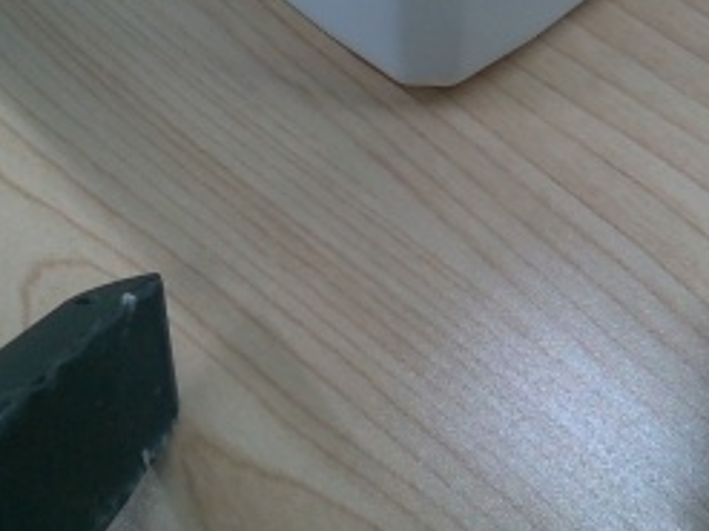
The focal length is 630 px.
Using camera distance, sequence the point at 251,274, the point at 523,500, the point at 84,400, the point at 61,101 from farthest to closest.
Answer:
1. the point at 61,101
2. the point at 251,274
3. the point at 523,500
4. the point at 84,400

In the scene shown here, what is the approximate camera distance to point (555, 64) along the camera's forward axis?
12.5 cm

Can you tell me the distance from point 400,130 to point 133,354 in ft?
0.222

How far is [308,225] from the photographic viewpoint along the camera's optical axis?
0.375ft

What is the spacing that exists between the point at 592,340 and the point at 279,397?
52 millimetres

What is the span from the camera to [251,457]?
0.098m

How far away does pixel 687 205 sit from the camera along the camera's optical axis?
0.355ft

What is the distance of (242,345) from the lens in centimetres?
10.5

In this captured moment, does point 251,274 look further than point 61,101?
No

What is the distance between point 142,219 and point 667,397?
3.76 inches

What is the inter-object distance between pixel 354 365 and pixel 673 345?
52 mm

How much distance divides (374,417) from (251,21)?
90 millimetres

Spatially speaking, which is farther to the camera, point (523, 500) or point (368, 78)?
point (368, 78)

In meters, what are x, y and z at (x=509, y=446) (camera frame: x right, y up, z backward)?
(0.024, -0.028, -0.094)

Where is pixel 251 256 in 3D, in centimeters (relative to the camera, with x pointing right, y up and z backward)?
(-1.8, 0.2, -11.3)

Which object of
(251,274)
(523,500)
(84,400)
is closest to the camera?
(84,400)

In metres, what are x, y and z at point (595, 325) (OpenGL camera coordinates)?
(0.040, -0.010, -0.100)

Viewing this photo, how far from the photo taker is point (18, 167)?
0.126 meters

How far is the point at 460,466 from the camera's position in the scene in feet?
0.306

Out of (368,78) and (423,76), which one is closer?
(423,76)

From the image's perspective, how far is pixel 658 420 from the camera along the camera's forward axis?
0.093 meters

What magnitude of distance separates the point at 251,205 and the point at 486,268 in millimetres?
44

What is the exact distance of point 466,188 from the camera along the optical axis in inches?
4.50
